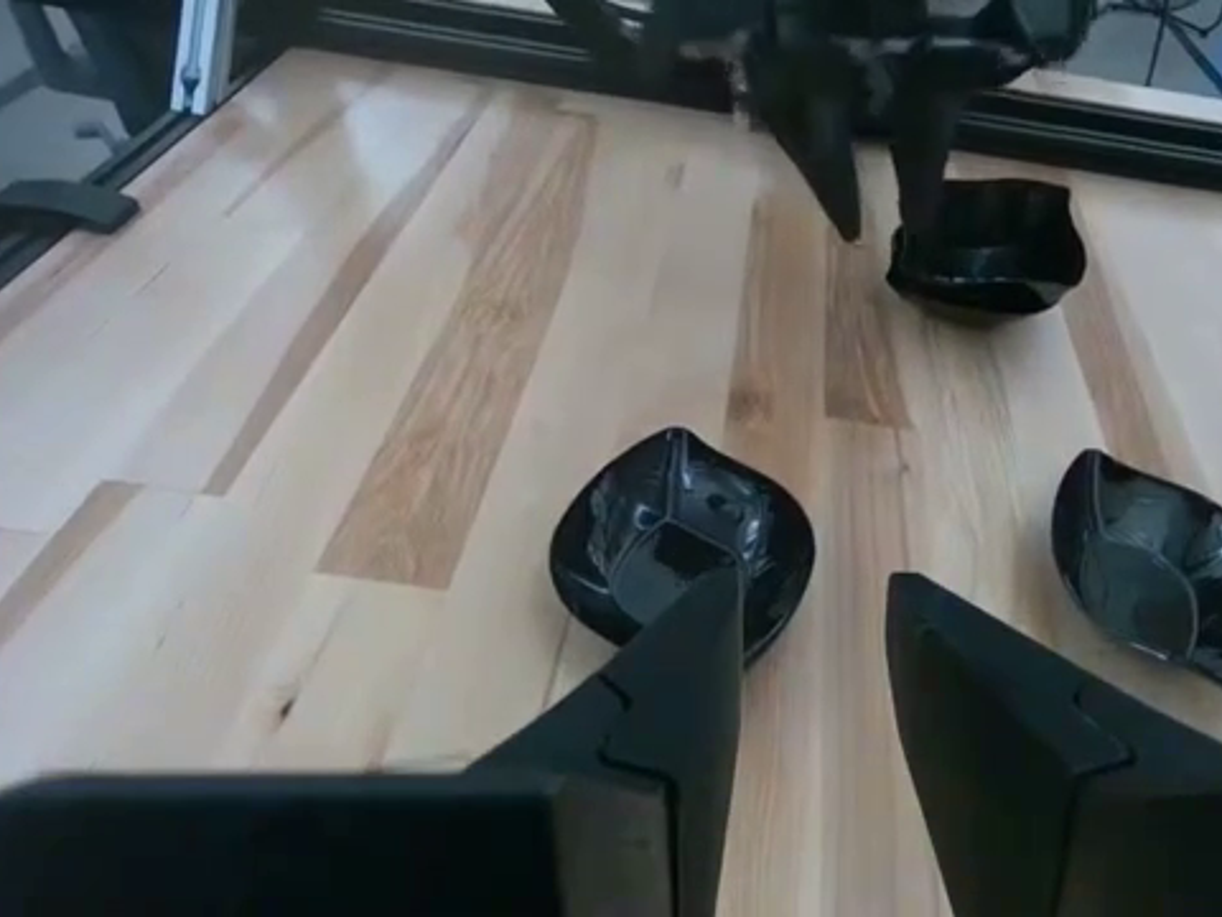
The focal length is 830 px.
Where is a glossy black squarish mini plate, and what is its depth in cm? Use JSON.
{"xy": [675, 513], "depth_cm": 29.9}
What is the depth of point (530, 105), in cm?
53.7
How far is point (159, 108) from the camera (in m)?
0.48
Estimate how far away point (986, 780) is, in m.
0.07
